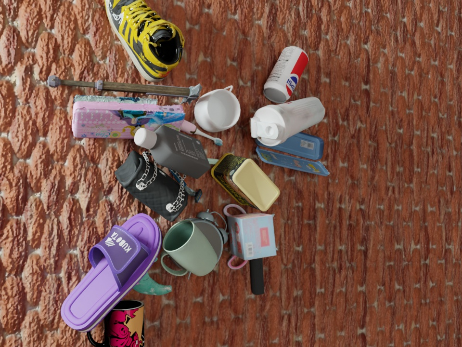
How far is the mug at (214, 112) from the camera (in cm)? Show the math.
Edges: (195, 119), (239, 102)
Actual size across the line of sight ≈ 10.9 cm
Size in the image = √((239 − 195)² + (119 − 102)²) = 47 px
Focal length ≈ 440 px
Distance from the camera = focal length × actual size / size in the image = 440 × 10.9 / 47 = 102.0 cm
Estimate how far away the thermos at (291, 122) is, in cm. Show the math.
Edges: (250, 129), (324, 115)
Actual size across the line of sight ≈ 18.3 cm
Size in the image = √((324 − 250)² + (129 − 115)²) = 75 px
Distance from the camera = focal length × actual size / size in the image = 440 × 18.3 / 75 = 107.4 cm
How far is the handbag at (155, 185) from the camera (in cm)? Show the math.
Edges: (122, 163), (183, 210)
Actual size across the line of sight ≈ 15.9 cm
Size in the image = √((183 − 122)² + (210 − 163)²) = 77 px
Distance from the camera = focal length × actual size / size in the image = 440 × 15.9 / 77 = 90.9 cm
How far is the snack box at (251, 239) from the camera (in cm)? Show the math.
Edges: (229, 236), (274, 236)
Actual size across the line of sight ≈ 10.4 cm
Size in the image = 274 − 229 = 45 px
Distance from the camera = focal length × actual size / size in the image = 440 × 10.4 / 45 = 101.7 cm
